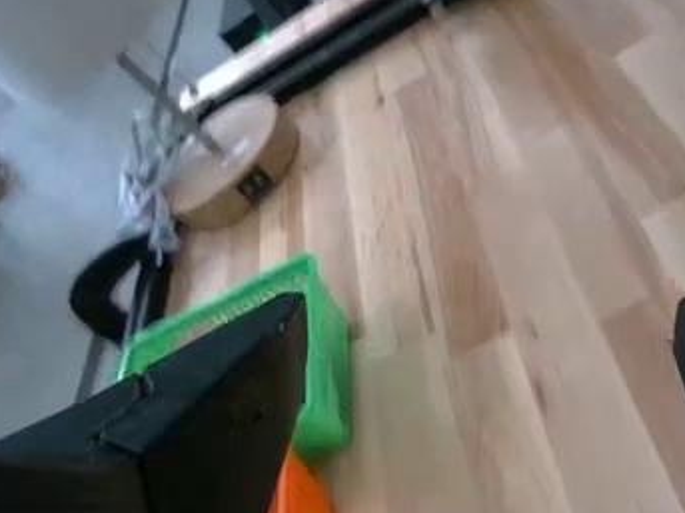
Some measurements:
Measured from the camera, the point at 360,316 is 17 inches away.
Along the camera's viewing axis, the point at 188,382 is 3 inches out.
Weighing the point at 258,10 against the point at 488,246 for camera distance, the nearer is the point at 488,246.
The picture puts the point at 396,162 at a depth of 20 inches.
The actual distance between the point at 488,246 and the point at 188,382 is close to 13 inches.
Of the point at 574,190 and the point at 194,36, the one nearer the lens is the point at 574,190.
